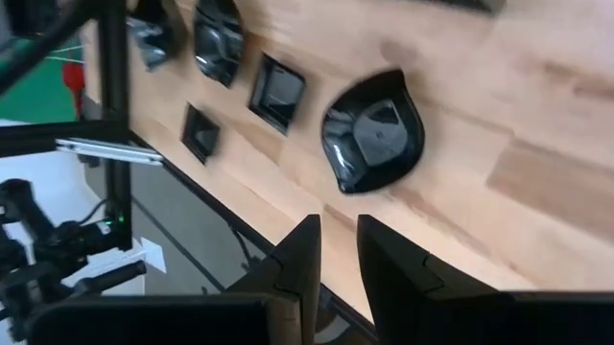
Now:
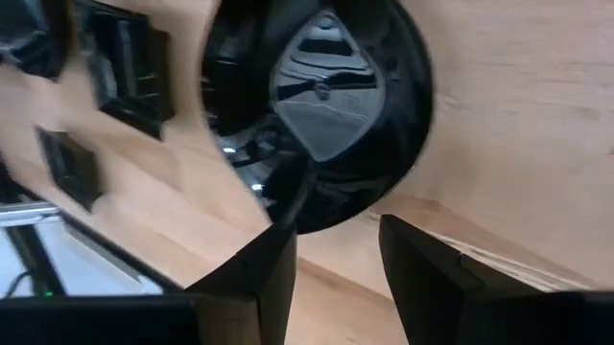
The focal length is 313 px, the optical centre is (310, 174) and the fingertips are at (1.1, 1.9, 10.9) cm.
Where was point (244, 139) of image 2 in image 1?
[337, 148]
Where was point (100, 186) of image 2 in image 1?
[215, 148]
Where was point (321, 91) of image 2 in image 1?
[379, 133]
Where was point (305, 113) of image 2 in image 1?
[368, 142]
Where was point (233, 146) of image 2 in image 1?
[331, 151]
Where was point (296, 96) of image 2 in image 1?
[366, 134]
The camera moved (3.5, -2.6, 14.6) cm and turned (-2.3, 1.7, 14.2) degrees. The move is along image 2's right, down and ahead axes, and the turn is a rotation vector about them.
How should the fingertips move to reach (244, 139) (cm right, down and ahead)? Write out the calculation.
Match in image 1: (337, 148)
Lens distortion: small
With the camera's turn undone = (337, 148) rotated by (2.3, -1.7, -14.2) degrees = (319, 131)
Parallax in x = 319 − 244 = 75 px
Pixels from centre = 319 − 310 = 9 px
Depth = (focal length × move right − pixels from centre × move ahead) ÷ parallax = (313 × 3.5 − 9 × 14.6) ÷ 75 = (1095.5 − 131.4) ÷ 75 = 964.1 ÷ 75 = 12.9 cm
Right of the camera = (x − centre x) × depth ÷ focal length = (244 − 310) × 12.9 ÷ 313 = -2.7 cm
Down from the camera = (y − centre y) × depth ÷ focal length = (139 − 174) × 12.9 ÷ 313 = -1.4 cm
Offset = (right, down, depth) − fingertips = (-2.7, -1.4, 12.9) − (1.1, 1.9, 10.9) = (-3.8, -3.3, 2.0) cm
Would the fingertips close on that exact spot? no
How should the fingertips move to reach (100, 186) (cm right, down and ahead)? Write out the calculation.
Match in image 1: (215, 148)
Lens distortion: small
With the camera's turn undone = (215, 148) rotated by (2.3, -1.7, -14.2) degrees = (199, 161)
Parallax in x = 199 − 100 = 99 px
Pixels from centre = 199 − 310 = -111 px
Depth = (focal length × move right − pixels from centre × move ahead) ÷ parallax = (313 × 3.5 − (-111) × 14.6) ÷ 99 = (1095.5 − (-1620.6)) ÷ 99 = 2716.1 ÷ 99 = 27.4 cm
Right of the camera ≈ -18.7 cm
Down from the camera ≈ 1.1 cm
Offset = (right, down, depth) − fingertips = (-18.7, 1.1, 27.4) − (1.1, 1.9, 10.9) = (-19.8, -0.8, 16.5) cm
Would the fingertips close on that exact spot? no
